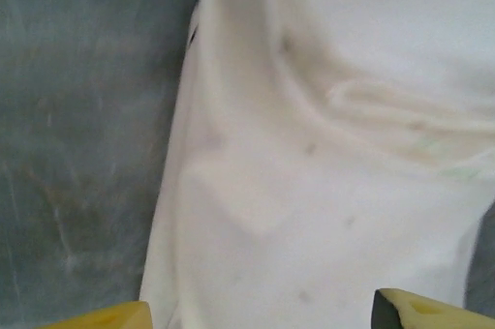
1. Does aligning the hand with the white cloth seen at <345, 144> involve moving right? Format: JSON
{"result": true}
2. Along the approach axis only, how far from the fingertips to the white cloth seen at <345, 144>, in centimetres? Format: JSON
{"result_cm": 8.9}
